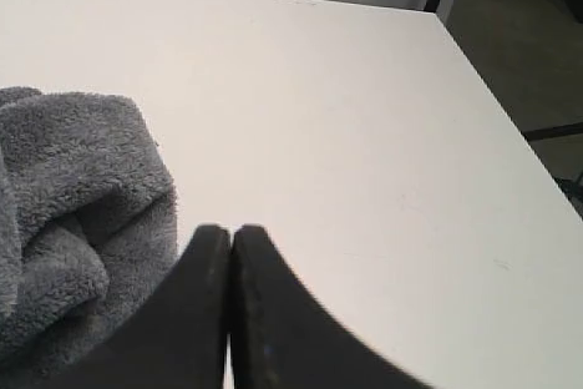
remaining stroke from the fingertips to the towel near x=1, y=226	11.6 centimetres
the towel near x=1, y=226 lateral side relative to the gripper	left
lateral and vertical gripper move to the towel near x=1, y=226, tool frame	left by 8.8 centimetres and down by 4.8 centimetres
